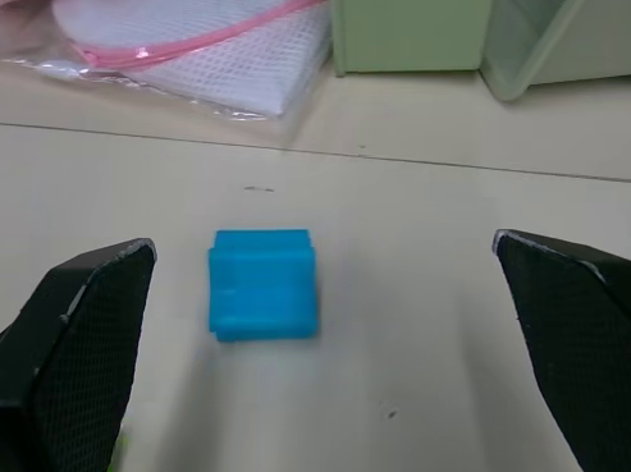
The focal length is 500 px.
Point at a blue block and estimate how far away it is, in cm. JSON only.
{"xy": [263, 284], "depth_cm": 14.8}
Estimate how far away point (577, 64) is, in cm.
20.0
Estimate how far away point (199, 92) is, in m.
0.216
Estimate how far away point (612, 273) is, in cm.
7.1
